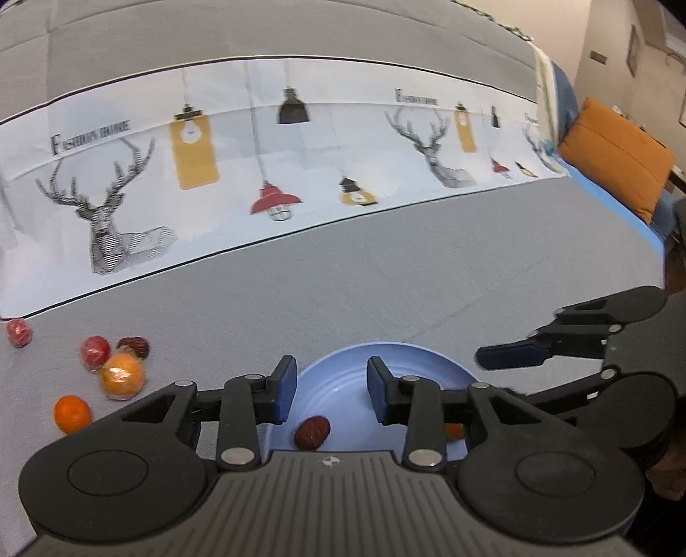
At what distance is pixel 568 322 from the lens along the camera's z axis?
0.551 feet

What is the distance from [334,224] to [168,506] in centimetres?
43.3

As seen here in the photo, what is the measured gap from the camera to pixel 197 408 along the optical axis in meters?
0.089

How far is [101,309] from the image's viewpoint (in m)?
0.291

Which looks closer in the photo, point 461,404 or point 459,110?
point 461,404

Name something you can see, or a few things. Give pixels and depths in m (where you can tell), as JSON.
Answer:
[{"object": "date", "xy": [135, 346], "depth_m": 0.249}, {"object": "orange cushion", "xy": [618, 159]}]

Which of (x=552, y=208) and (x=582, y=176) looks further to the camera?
(x=582, y=176)

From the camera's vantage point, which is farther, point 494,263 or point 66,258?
point 494,263

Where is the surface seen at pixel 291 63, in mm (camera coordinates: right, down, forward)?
(-70, -370, 431)

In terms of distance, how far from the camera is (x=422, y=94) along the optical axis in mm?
583

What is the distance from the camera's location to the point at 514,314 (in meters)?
0.360

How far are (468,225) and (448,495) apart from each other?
0.524 meters

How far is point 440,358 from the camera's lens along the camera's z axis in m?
0.276

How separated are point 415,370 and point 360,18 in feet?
2.005

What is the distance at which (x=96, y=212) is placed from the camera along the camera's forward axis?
0.350 meters

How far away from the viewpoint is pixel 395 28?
48.9 centimetres

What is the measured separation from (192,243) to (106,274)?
12.4 cm

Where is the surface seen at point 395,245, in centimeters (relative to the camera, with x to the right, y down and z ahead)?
(8.6, -5.7, 43.5)
